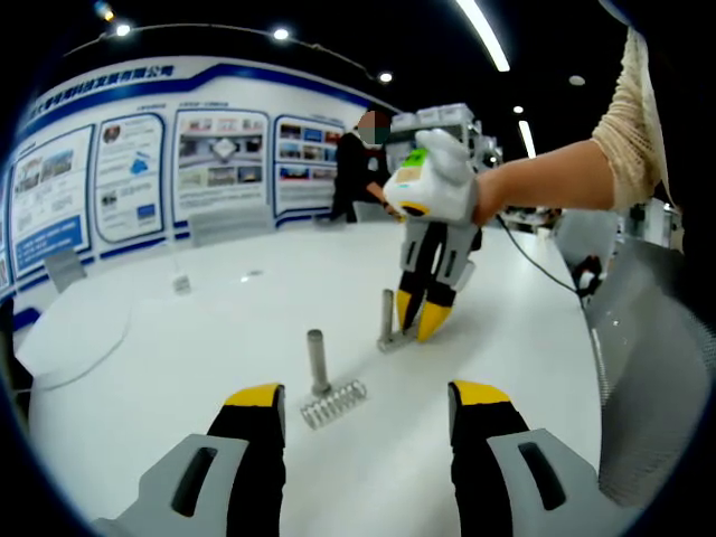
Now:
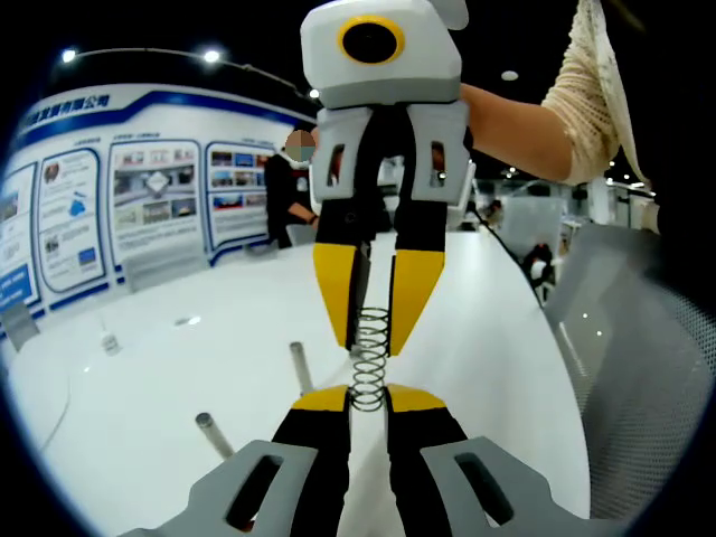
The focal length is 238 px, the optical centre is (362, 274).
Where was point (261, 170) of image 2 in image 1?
[330, 147]
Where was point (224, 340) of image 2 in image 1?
[301, 292]
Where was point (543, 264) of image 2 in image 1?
[591, 276]
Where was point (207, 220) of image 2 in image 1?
[272, 189]
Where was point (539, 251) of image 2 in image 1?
[590, 262]
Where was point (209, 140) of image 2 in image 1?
[278, 113]
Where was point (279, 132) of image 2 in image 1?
[349, 112]
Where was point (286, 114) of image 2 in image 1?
[357, 95]
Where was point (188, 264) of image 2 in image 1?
[252, 227]
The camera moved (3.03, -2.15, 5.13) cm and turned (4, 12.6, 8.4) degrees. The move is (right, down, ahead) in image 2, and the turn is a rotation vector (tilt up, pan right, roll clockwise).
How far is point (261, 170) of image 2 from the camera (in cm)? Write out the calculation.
Same point in image 1: (330, 147)
Lens distortion: too large to triangulate
Estimated depth ≈ 229.4 cm
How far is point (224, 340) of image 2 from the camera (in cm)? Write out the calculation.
Same point in image 1: (301, 292)
Lens distortion: too large to triangulate
Estimated depth ≈ 30.2 cm
